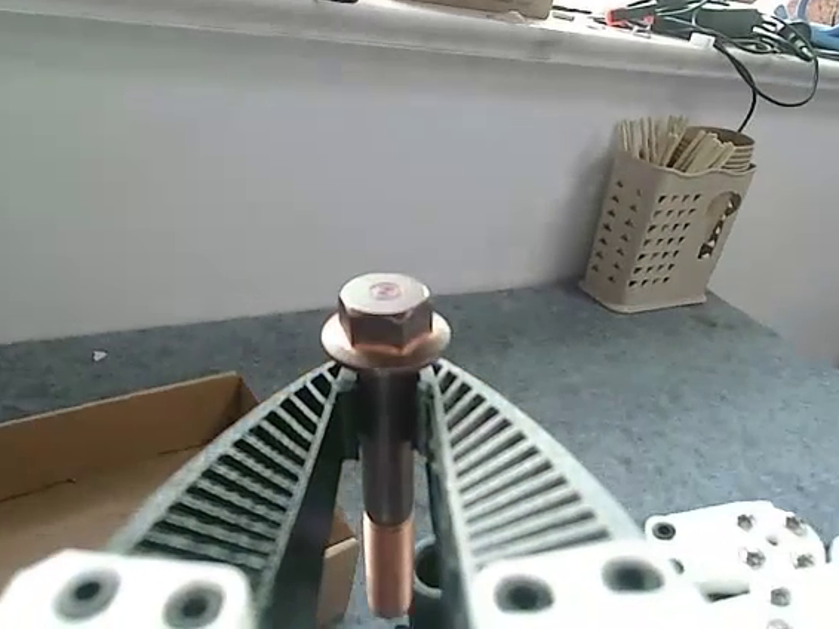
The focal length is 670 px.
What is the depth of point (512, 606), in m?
0.075
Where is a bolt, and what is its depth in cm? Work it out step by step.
Pixel: (386, 310)
Endpoints: (338, 313), (432, 313)
Span in the image = 432 - 338 = 94 px
Physical span ≈ 1.7 cm
Distance = focal length · physical span / span in the image = 670 · 1.7 / 94 = 12.1 cm
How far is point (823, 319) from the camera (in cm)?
103.8
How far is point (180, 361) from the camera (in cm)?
51.1
